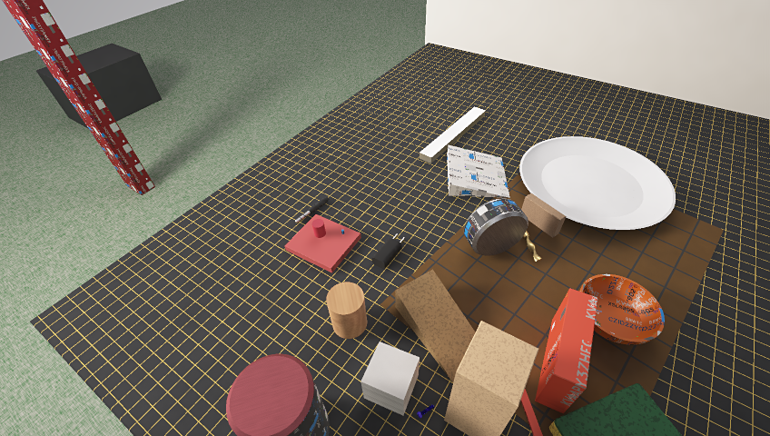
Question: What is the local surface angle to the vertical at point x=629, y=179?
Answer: 89 deg

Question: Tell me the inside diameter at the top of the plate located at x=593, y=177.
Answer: 0.23 m

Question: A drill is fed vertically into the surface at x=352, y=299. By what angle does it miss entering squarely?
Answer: 0 deg

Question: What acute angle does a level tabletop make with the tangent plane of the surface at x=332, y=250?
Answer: 0 deg

